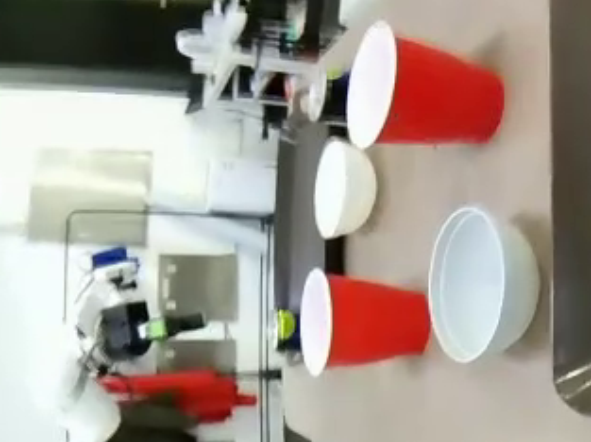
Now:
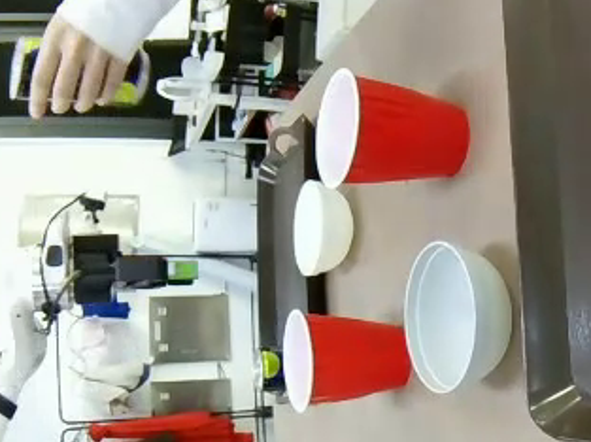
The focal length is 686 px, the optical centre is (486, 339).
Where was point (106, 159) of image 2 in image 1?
[122, 114]
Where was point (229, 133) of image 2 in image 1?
[247, 93]
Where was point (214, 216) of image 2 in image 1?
[228, 175]
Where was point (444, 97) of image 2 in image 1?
[480, 62]
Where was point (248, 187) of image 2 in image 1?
[264, 148]
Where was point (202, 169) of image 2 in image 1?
[219, 128]
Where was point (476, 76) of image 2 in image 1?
[515, 43]
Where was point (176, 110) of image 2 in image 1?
[195, 68]
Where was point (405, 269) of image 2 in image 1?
[429, 235]
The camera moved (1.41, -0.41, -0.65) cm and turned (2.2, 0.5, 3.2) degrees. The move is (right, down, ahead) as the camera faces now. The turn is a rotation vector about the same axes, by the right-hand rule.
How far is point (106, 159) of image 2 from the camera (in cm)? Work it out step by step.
In image 1: (122, 114)
Lens distortion: too large to triangulate
Depth by eye ≈ 367.2 cm
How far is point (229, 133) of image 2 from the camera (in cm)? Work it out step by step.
In image 1: (247, 93)
Lens distortion: too large to triangulate
Depth by eye ≈ 333.3 cm
